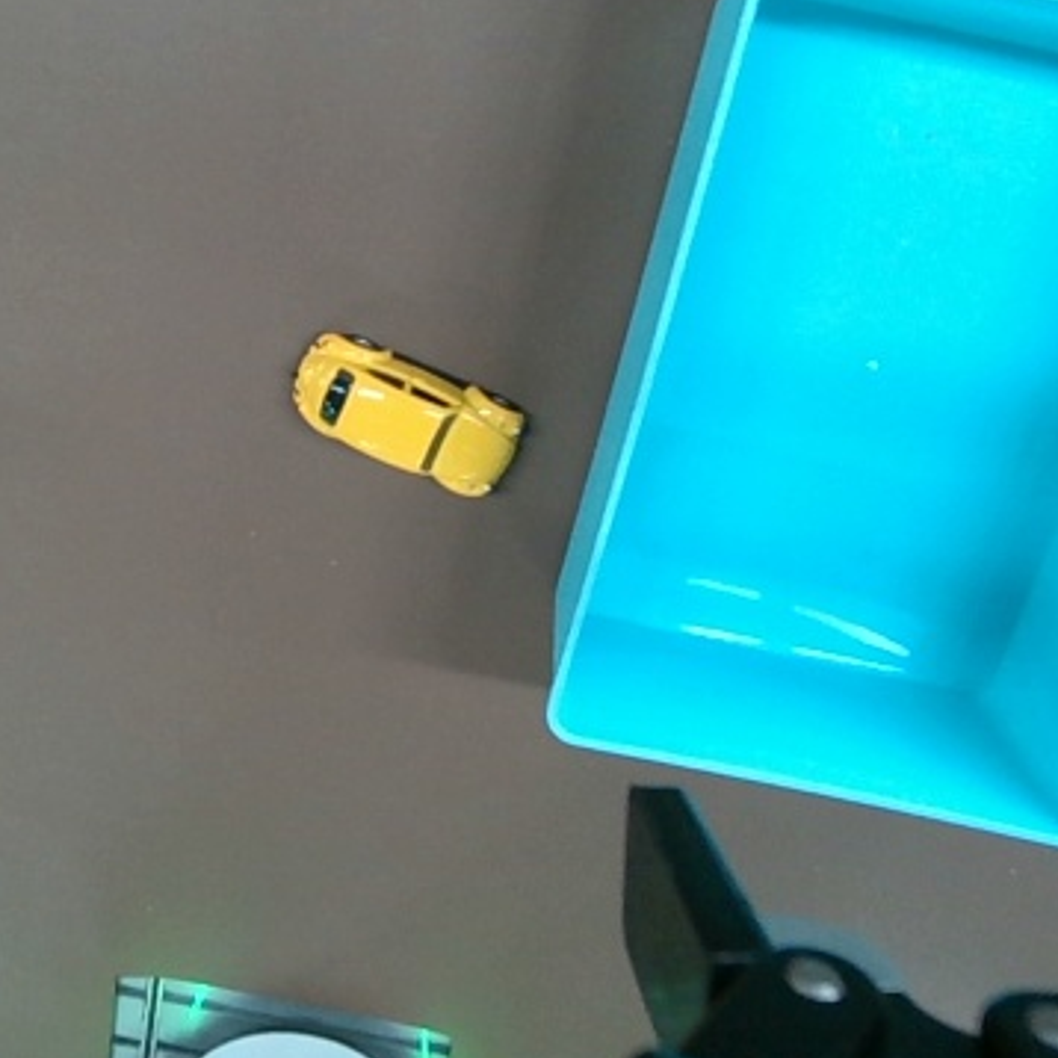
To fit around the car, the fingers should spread 1.8 inches.
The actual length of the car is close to 4.2 inches.
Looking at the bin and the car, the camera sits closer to the bin.
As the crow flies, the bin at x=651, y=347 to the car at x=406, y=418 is 5.0 inches.
